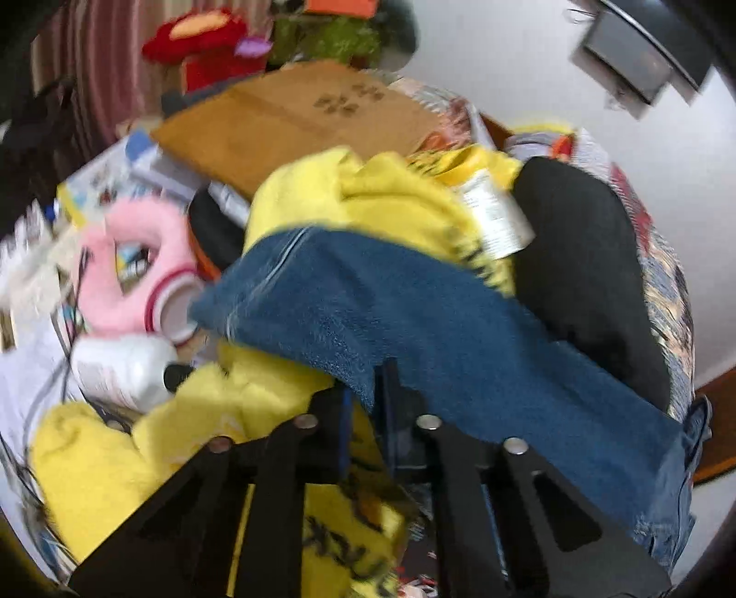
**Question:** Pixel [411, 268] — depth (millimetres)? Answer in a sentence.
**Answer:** Along the camera's viewing axis, pixel [411, 268] is 157 mm out.

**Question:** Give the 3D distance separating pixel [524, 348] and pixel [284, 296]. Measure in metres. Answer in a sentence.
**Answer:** Measured in 3D, the distance from pixel [524, 348] to pixel [284, 296] is 0.145 m.

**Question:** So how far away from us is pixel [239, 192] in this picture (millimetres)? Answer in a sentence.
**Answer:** Pixel [239, 192] has a depth from the camera of 266 mm.

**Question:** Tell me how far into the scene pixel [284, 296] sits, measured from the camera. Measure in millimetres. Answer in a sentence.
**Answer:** Pixel [284, 296] appears at a camera distance of 141 mm.

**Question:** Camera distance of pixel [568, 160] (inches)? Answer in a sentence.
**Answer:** Looking through the camera, pixel [568, 160] is about 14.4 in away.

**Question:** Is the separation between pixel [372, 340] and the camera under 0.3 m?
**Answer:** Yes

